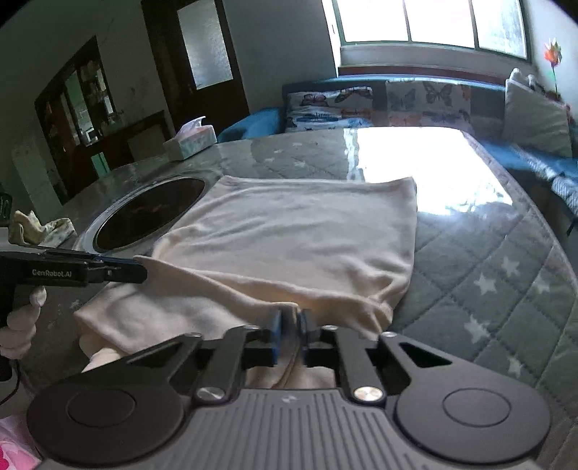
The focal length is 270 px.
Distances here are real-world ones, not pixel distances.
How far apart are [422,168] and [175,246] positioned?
34.7 cm

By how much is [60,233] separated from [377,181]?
0.636m

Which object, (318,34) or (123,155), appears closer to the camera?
(318,34)

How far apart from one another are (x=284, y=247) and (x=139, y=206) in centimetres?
35.0

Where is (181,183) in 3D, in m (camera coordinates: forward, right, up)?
(0.475, -0.206, 0.129)

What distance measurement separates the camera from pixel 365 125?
4.856ft

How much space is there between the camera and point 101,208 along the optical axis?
49.9 centimetres

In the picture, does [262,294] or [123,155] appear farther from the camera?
[123,155]

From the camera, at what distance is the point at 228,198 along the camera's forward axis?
349 mm

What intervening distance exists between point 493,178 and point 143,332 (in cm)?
44.5

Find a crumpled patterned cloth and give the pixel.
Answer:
(35, 228)

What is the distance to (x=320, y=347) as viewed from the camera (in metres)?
0.095

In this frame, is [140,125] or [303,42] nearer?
[303,42]

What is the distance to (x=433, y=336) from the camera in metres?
0.151

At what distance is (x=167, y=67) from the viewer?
1.922 m

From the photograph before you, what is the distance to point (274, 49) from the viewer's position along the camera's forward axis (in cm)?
159.4

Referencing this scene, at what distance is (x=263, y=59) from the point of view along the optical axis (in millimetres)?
1659

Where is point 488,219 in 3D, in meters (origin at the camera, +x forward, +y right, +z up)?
(0.228, 0.212, 0.033)
